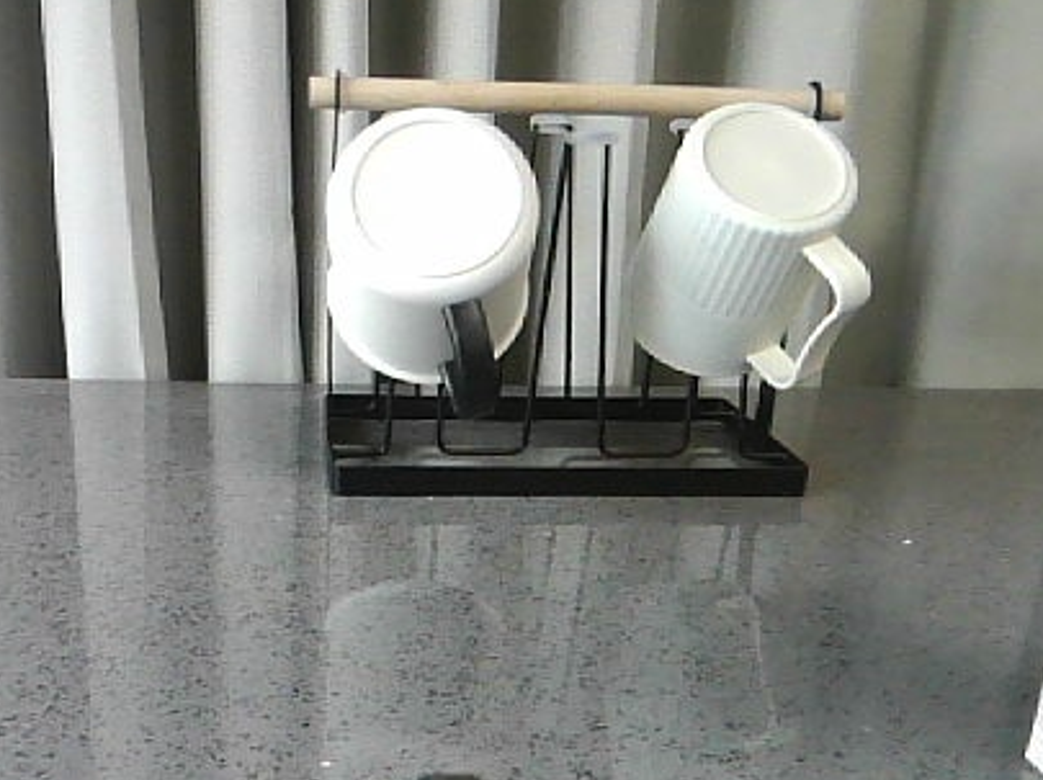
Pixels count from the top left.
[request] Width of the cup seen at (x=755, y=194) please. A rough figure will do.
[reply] Side to side, the width of the cup seen at (x=755, y=194) is about 10 centimeters.
